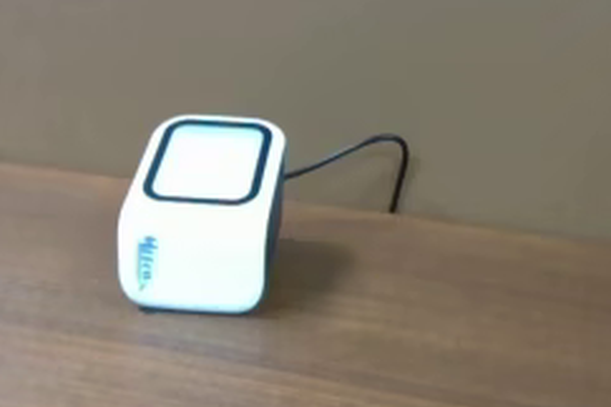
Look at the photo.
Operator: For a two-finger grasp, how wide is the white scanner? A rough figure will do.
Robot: 9 centimeters.
